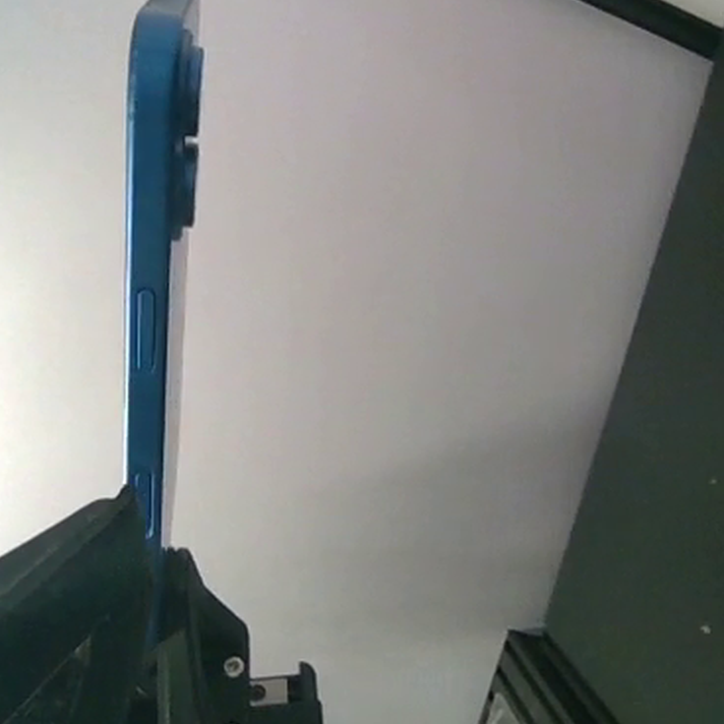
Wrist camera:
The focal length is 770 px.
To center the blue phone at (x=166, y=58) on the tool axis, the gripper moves 4.7 centimeters left and 4.8 centimeters up.
